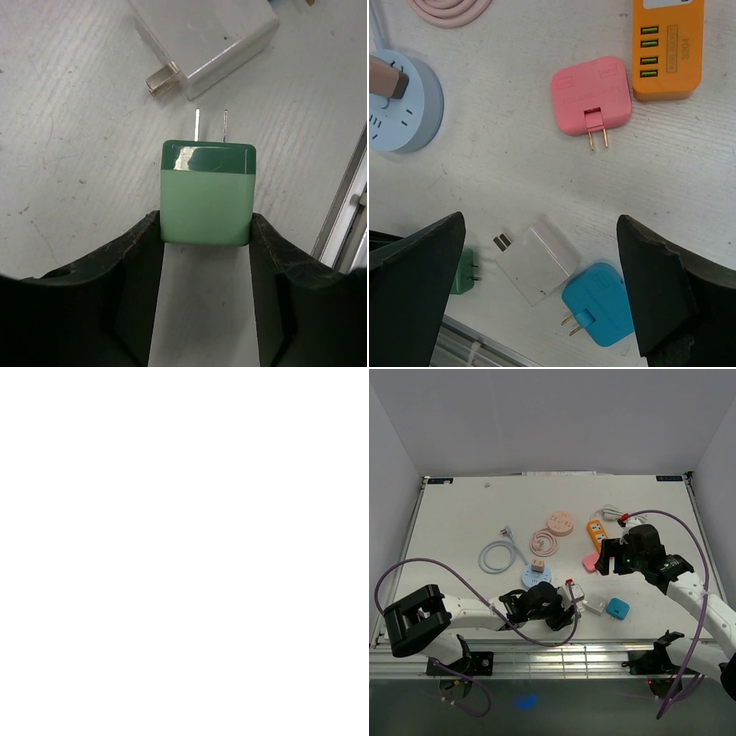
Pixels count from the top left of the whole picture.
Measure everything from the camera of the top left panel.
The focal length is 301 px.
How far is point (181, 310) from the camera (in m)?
0.17
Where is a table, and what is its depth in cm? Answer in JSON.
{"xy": [56, 115], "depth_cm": 16.1}
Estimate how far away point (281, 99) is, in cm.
17.5
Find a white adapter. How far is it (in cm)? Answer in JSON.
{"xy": [209, 34], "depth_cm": 14.2}
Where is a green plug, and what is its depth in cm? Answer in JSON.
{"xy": [207, 195], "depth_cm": 13.0}
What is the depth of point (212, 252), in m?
0.17
